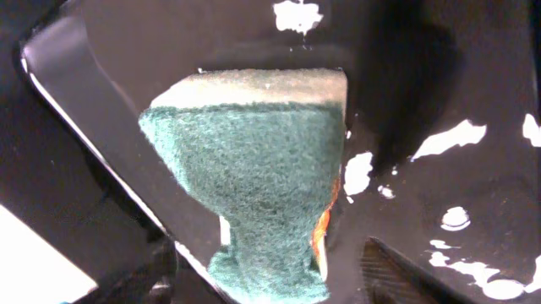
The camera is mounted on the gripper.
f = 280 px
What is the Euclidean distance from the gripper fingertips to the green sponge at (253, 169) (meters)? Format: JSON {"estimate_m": 0.039}
